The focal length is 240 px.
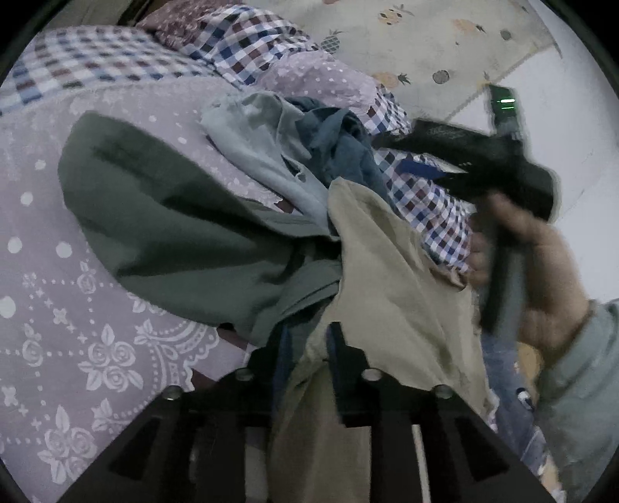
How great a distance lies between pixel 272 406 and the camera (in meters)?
0.069

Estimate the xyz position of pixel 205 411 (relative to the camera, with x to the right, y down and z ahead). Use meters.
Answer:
(-0.033, 0.047, 0.063)

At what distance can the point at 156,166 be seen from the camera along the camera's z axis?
0.084 metres

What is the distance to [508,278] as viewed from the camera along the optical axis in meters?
0.135

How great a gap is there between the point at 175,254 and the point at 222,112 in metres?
0.174

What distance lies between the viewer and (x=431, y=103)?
75.1 centimetres

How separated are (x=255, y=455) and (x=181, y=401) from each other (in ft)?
0.148

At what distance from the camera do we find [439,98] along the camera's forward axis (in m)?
0.727

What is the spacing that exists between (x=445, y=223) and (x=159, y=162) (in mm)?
745

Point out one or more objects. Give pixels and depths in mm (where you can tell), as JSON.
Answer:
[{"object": "pale grey-blue garment", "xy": [251, 135], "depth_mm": 215}, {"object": "dark teal garment", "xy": [340, 151], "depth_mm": 283}, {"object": "olive green garment", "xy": [174, 221], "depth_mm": 93}, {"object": "lilac sheet", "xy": [77, 310]}, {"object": "beige garment", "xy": [390, 293]}, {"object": "pineapple-print wall", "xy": [425, 46]}]

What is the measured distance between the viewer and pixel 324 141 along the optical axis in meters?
0.258

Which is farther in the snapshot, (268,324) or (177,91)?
(177,91)

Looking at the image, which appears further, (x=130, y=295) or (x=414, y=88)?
(x=414, y=88)

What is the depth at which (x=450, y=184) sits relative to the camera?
20.7 cm

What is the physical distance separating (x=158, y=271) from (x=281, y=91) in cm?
48.6

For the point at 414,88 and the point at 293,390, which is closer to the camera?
the point at 293,390

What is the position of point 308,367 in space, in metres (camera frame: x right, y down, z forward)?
(0.002, 0.052, 0.116)

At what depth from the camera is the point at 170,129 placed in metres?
0.166
